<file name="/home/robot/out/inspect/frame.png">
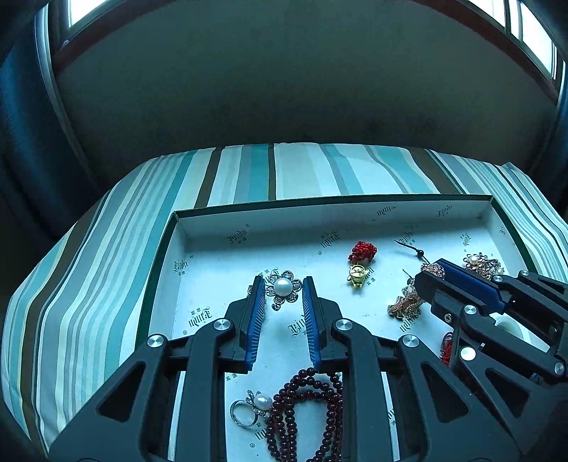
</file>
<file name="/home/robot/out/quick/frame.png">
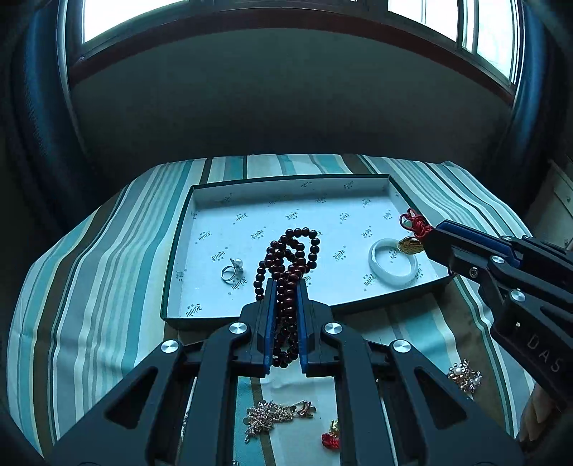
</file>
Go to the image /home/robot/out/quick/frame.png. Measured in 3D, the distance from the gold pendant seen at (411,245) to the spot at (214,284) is 20.1 cm.
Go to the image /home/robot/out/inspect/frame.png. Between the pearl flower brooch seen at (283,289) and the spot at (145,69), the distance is 57.6 cm.
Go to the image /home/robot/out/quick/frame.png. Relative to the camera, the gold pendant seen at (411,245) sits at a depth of 12.9 cm.
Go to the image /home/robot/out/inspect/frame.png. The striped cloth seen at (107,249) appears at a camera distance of 20.6 cm.
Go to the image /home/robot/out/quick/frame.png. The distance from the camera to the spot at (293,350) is 10.9 cm.
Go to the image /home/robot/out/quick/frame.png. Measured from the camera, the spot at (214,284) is 23.5 cm away.
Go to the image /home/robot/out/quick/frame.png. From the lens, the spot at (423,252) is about 26.9 cm away.
